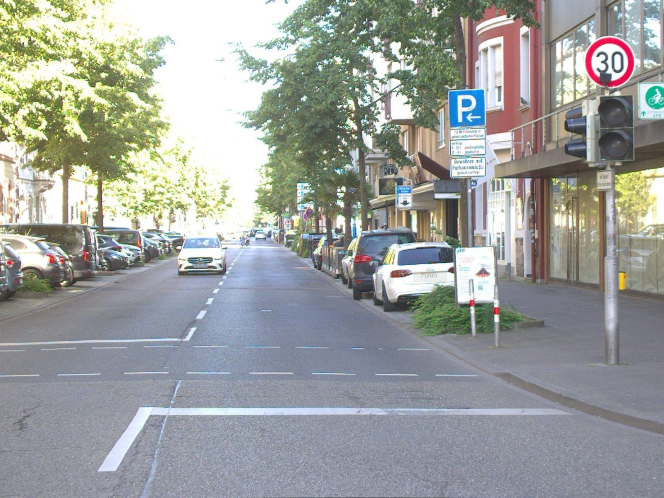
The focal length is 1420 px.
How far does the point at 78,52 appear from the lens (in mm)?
35794

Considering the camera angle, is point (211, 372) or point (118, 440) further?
point (211, 372)

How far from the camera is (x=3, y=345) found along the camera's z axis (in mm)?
21276

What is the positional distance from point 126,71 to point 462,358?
2142 cm

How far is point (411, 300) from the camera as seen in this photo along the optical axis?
29065 mm

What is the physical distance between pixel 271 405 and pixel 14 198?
57789 millimetres

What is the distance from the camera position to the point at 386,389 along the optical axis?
1494 cm

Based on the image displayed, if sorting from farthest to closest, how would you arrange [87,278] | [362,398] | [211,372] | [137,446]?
[87,278] → [211,372] → [362,398] → [137,446]

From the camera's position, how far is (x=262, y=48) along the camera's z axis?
157ft

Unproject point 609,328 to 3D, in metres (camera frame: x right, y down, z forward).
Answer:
(4.44, 1.27, 22.68)

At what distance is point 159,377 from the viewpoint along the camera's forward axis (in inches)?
630

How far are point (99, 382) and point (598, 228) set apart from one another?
64.8ft

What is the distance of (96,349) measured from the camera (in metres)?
19.9

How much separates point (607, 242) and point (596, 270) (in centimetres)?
112

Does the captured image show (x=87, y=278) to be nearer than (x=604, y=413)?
No

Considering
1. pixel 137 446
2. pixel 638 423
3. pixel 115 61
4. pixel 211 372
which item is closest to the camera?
pixel 137 446

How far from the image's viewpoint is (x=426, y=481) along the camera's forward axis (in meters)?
9.14

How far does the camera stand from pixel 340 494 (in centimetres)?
866

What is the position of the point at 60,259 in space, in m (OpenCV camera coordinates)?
(-7.47, 0.28, 39.17)

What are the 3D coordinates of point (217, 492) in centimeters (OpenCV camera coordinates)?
(-70, 148, 871)

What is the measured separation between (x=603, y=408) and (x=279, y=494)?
502 cm

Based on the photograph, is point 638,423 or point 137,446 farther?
point 638,423

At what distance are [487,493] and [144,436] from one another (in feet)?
10.9
